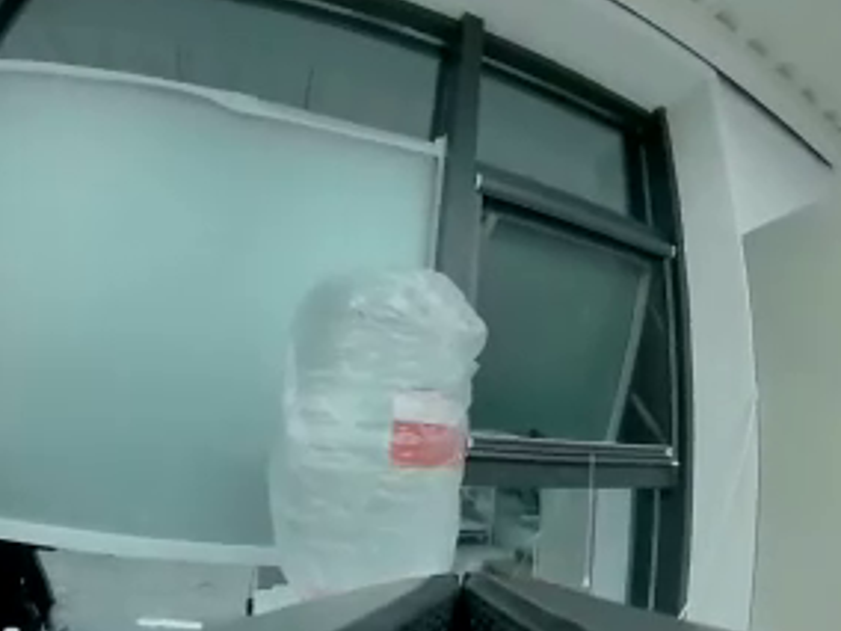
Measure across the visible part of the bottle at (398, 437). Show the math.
True size ≈ 23.6 cm
Edge pixels: (283, 421), (465, 447)
Size in pixels = √((465 - 283)² + (447 - 421)²) = 184 px
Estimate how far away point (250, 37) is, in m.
1.21
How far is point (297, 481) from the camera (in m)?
0.52
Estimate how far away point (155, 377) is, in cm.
93.5
